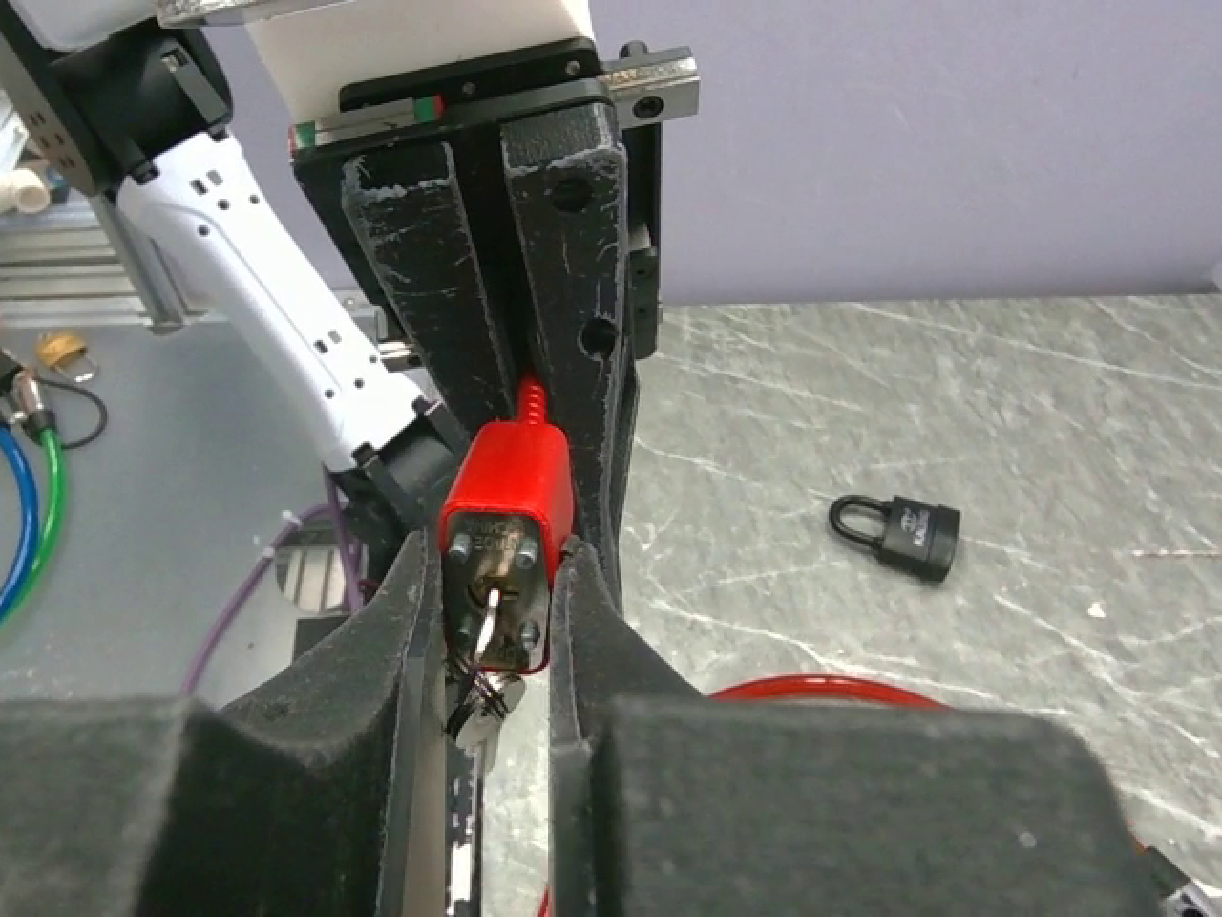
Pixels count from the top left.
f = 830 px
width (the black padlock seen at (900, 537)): 5.1 cm
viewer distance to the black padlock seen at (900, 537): 59.5 cm
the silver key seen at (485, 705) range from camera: 13.2 cm
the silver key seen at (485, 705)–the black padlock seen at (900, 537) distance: 53.5 cm
